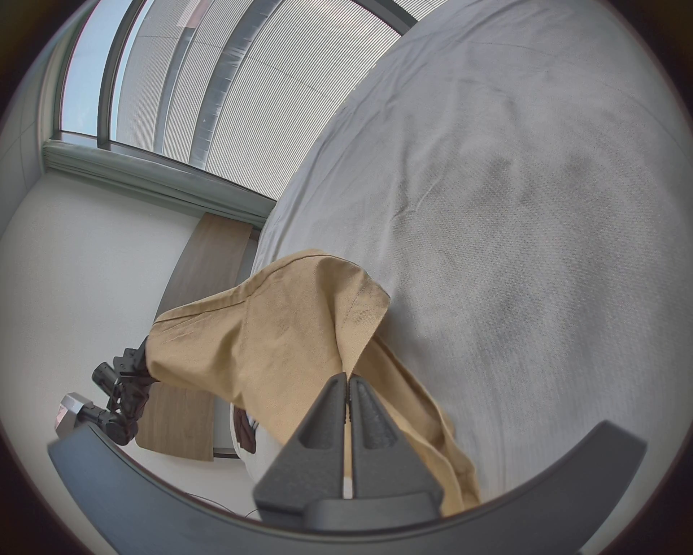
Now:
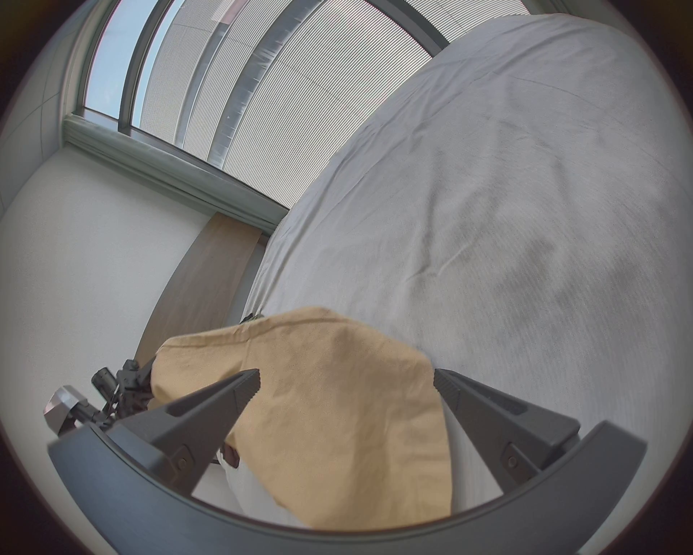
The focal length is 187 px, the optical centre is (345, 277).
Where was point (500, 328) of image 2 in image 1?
[475, 237]
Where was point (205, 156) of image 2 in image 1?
[186, 160]
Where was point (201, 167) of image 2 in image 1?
[184, 170]
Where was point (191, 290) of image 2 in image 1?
[190, 292]
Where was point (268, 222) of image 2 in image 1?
[258, 215]
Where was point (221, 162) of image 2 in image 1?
[203, 164]
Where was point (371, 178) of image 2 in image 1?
[351, 151]
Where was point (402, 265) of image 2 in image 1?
[384, 212]
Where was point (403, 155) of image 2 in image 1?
[378, 125]
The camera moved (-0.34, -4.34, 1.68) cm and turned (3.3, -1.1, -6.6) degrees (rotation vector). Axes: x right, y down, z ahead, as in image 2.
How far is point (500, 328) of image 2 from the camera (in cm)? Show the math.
Same point in image 1: (475, 237)
Lens distortion: too large to triangulate
Depth ≈ 9.6 cm
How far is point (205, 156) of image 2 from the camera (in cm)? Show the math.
Same point in image 1: (186, 160)
Lens distortion: too large to triangulate
Depth ≈ 97.3 cm
